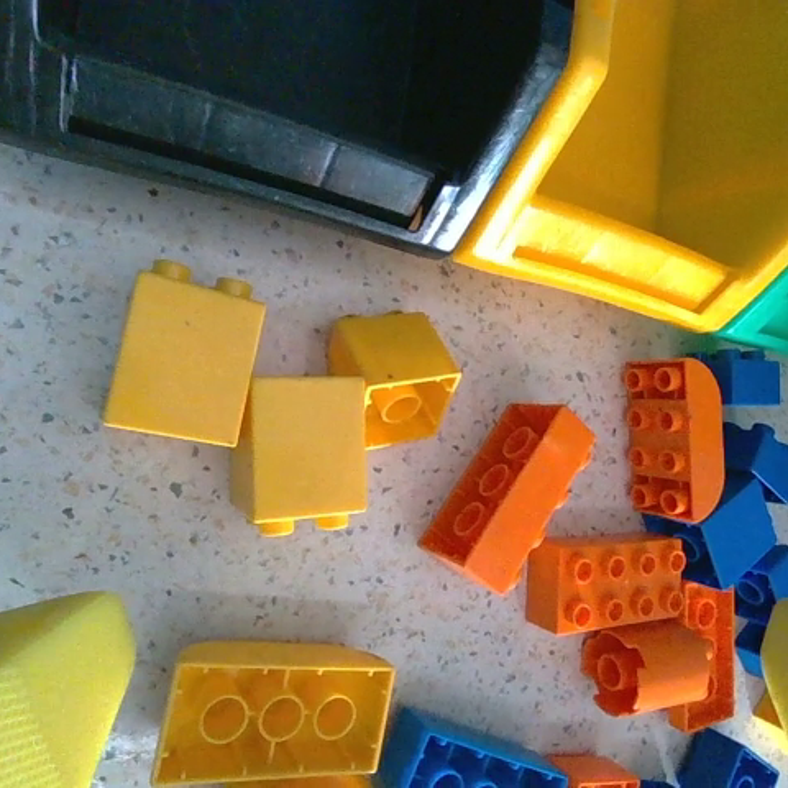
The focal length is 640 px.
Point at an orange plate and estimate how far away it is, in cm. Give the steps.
Location: (675, 455)
Endpoints: (671, 360), (680, 519)
Size in the image = √((680 - 671)² + (519 - 360)²) = 159 px
Real size ≈ 6.2 cm
Depth = focal length × real size / size in the image = 640 × 6.2 / 159 = 25.0 cm
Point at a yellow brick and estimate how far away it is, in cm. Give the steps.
Location: (191, 335)
Endpoints: (168, 436), (203, 287)
Size in the image = √((203 - 168)² + (436 - 287)²) = 153 px
Real size ≈ 3.8 cm
Depth = focal length × real size / size in the image = 640 × 3.8 / 153 = 15.9 cm
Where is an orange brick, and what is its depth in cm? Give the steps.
Location: (496, 513)
Endpoints: (460, 572), (568, 409)
Size in the image = √((568 - 460)² + (572 - 409)²) = 196 px
Real size ≈ 6.4 cm
Depth = focal length × real size / size in the image = 640 × 6.4 / 196 = 20.9 cm
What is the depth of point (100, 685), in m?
0.086
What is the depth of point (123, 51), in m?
0.177
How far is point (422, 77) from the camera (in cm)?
20.7
